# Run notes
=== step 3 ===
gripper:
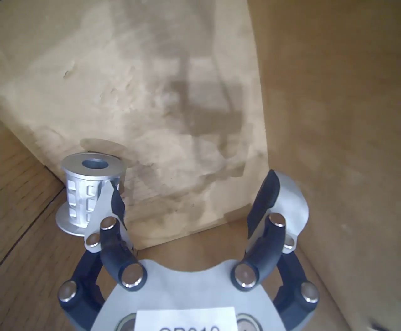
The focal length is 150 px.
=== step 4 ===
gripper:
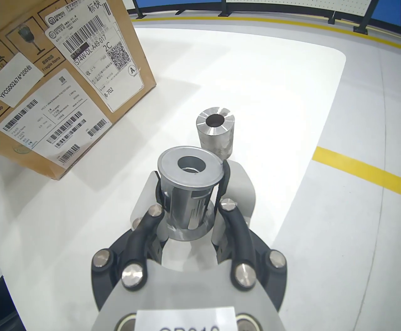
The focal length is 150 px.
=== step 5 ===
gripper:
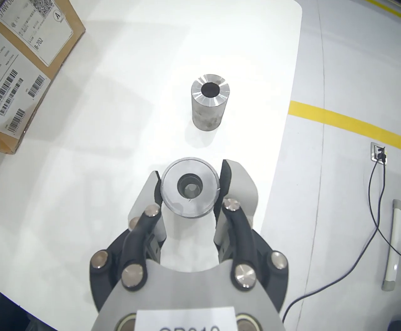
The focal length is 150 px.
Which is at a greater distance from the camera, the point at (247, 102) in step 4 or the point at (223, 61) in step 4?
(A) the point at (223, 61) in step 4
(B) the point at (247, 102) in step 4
A
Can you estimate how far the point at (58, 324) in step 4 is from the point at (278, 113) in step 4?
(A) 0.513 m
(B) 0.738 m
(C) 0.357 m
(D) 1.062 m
C
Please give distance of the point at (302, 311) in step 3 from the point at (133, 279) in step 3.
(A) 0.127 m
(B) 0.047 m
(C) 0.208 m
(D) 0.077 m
D
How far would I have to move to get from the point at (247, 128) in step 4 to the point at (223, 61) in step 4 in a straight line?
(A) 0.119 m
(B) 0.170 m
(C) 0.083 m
B
